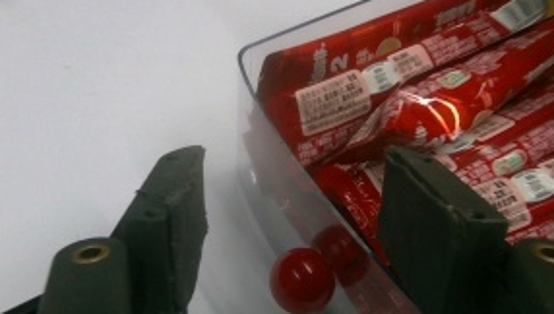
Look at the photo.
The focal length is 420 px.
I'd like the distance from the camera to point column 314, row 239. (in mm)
126
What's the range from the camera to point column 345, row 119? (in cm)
13
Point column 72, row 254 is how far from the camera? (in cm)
6
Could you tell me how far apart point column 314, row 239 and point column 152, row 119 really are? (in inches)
4
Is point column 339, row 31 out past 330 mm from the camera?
No
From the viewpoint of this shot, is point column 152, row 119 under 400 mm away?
Yes
